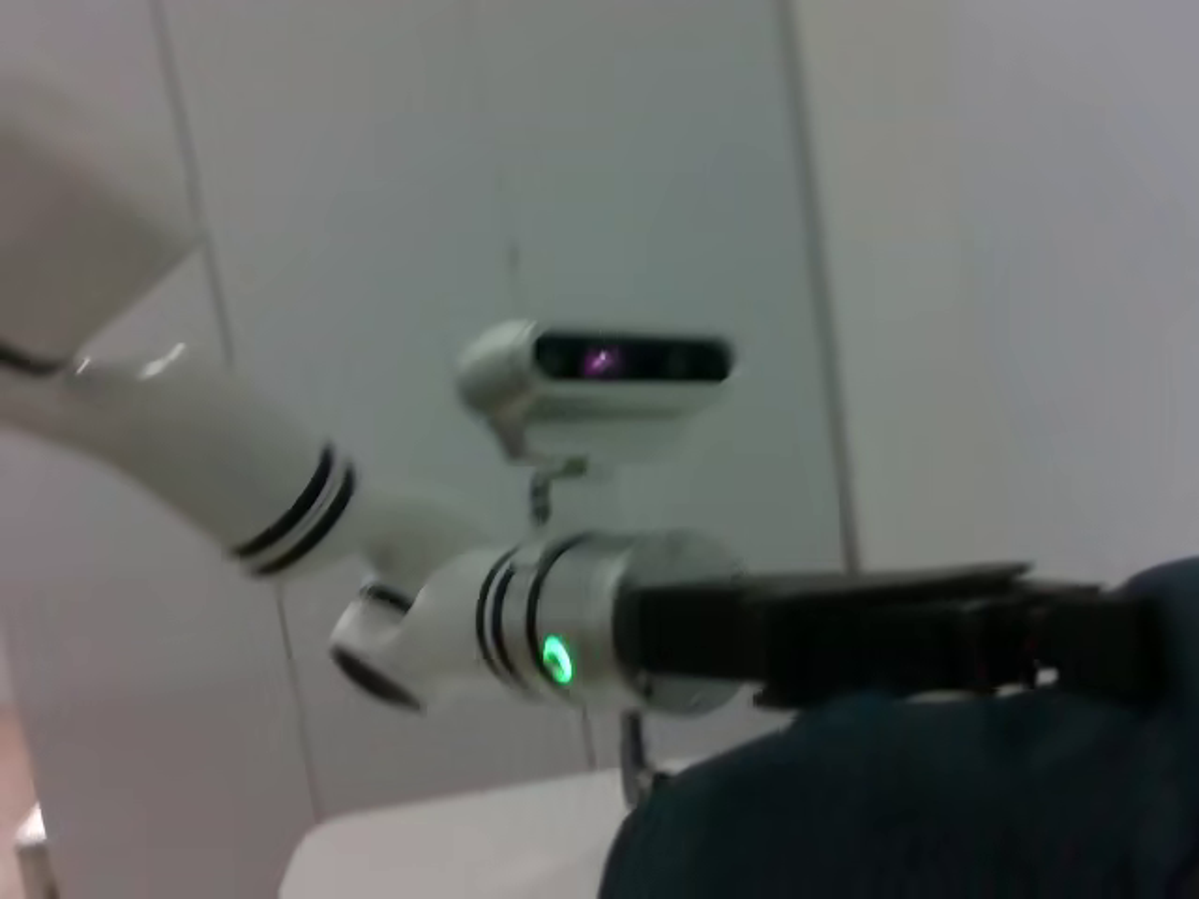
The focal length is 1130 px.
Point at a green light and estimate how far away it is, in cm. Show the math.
Pixel: (557, 656)
Endpoints: (549, 636), (565, 684)
Span in pixels = √((565 - 549)² + (684 - 636)²) = 51 px
Actual span ≈ 1.6 cm
Distance from the camera = focal length × actual span / span in pixels = 1130 × 1.6 / 51 = 35.5 cm
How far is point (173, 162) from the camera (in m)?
1.423
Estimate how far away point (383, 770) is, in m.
1.543
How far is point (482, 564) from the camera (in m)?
0.413
